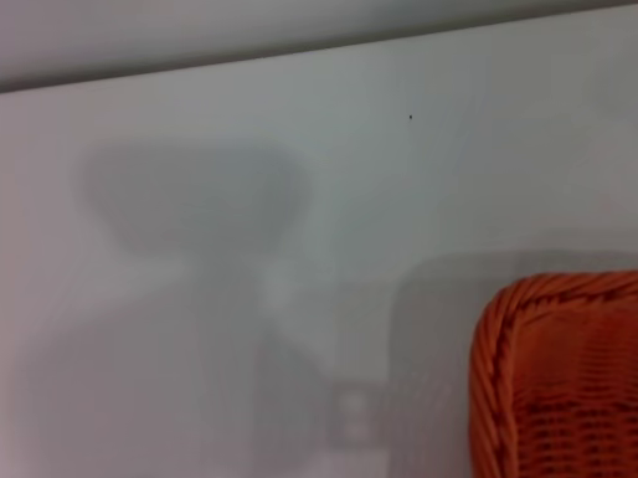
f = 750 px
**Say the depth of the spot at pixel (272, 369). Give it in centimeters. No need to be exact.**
34 cm

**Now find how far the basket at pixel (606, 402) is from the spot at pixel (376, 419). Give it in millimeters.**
105 mm

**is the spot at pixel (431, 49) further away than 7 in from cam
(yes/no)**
yes

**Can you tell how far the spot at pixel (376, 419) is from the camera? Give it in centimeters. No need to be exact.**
34 cm

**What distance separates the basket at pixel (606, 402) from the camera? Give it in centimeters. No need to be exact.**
35 cm

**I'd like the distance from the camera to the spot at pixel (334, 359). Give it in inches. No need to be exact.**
14 in

